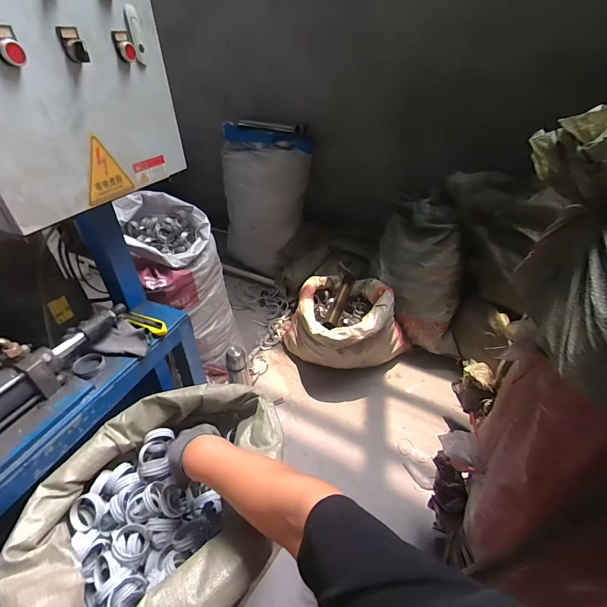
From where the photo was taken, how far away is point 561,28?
91.8 centimetres

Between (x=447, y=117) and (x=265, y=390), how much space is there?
1316 millimetres

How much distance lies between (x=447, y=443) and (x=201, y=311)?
892mm

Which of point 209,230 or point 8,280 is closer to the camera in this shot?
point 8,280

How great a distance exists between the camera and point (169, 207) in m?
1.235

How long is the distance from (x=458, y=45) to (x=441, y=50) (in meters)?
0.103

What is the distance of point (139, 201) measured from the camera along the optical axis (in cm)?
122.8

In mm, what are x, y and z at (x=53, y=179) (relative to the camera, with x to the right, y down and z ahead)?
(-418, -207, 557)

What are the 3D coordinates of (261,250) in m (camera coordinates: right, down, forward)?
(-0.238, -0.299, 1.888)

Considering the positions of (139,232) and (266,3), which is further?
(266,3)

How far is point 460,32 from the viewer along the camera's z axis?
130.8cm

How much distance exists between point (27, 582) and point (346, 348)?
0.949 m

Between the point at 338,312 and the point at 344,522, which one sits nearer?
the point at 344,522

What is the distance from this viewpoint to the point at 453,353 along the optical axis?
1414 millimetres

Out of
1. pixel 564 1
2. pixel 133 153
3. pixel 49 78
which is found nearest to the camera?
pixel 49 78

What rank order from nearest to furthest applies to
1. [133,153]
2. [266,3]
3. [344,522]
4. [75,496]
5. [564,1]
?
[344,522] < [75,496] < [133,153] < [564,1] < [266,3]

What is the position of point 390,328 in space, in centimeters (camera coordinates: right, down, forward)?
(34.5, 10.2, 132.5)

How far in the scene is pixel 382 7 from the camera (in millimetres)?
1627

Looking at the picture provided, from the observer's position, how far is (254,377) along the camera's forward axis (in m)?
1.392

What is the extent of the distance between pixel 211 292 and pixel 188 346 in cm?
34.8

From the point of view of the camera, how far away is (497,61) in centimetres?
113.4

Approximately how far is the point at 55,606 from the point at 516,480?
0.684 metres

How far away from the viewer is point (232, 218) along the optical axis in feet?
6.182
